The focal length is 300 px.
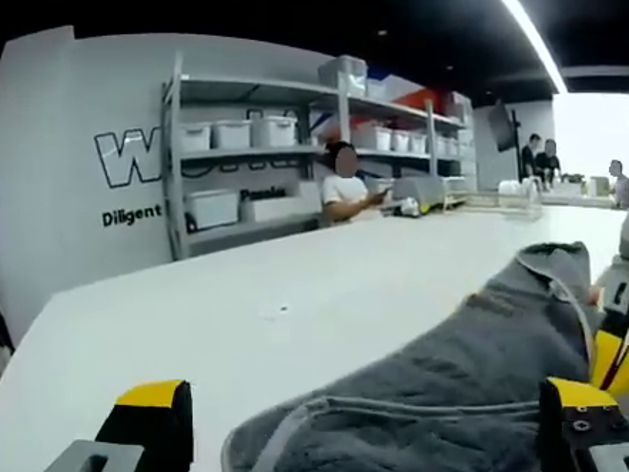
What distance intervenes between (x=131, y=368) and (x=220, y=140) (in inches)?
82.84

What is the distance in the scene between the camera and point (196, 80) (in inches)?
72.55

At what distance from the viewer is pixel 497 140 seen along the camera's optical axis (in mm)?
2143

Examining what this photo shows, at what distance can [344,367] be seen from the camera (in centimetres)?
26.2

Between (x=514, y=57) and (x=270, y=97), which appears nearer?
(x=270, y=97)

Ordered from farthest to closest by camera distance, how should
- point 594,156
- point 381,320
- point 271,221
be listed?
point 594,156, point 271,221, point 381,320

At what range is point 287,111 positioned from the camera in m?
2.984

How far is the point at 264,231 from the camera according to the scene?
9.284 ft

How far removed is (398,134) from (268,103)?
4.805 feet

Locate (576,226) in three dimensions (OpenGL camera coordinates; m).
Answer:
(0.928, 0.052, -0.781)

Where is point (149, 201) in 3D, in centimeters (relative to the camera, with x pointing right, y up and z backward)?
(-138.9, 29.5, -224.2)

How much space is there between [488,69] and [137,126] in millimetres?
5125

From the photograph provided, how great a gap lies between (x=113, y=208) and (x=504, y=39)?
497.1 cm

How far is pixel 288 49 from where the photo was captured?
2.935 metres

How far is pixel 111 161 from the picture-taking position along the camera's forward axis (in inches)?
78.59

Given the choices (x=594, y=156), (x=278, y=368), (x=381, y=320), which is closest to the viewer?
(x=278, y=368)

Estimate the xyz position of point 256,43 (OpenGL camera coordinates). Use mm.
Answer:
(-694, 2015, -2689)

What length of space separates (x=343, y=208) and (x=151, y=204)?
5.162 feet

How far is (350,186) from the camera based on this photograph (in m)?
2.272

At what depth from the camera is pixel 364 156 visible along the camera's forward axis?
349.4cm

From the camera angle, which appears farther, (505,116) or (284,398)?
(505,116)

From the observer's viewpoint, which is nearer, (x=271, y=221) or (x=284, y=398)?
(x=284, y=398)

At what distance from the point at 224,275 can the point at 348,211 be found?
1.493 metres
